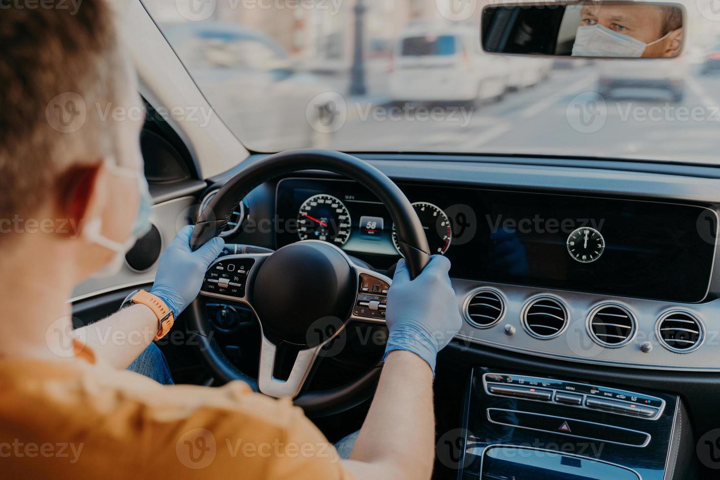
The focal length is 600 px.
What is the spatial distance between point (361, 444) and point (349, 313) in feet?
2.34

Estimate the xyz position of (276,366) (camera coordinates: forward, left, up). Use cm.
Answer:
(188, 27, -40)

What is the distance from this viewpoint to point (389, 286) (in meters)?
1.77

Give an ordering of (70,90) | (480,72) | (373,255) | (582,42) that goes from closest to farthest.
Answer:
(70,90), (582,42), (373,255), (480,72)

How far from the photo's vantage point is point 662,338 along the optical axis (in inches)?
80.0

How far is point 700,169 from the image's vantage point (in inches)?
87.3

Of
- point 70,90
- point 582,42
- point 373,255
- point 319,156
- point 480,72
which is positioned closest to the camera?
point 70,90

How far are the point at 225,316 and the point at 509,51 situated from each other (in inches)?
56.9

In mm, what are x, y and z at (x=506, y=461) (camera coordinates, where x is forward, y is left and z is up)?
(2105, -517, -783)

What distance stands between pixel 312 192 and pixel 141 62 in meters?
0.82

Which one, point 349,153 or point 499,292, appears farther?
point 349,153

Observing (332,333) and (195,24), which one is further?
(195,24)

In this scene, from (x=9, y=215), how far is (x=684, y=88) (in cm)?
1406

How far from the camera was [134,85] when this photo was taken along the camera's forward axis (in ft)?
2.89

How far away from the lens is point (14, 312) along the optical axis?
794 millimetres

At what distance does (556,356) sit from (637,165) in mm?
833

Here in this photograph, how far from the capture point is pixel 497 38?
2.17 m

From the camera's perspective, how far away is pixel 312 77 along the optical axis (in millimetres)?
16422

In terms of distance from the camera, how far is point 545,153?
2.51m

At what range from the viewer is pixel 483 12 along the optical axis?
2.16 m

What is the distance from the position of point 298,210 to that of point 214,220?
691 mm

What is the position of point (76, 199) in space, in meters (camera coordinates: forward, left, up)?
(0.79, 0.38, 0.05)

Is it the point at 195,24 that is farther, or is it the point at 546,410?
the point at 195,24
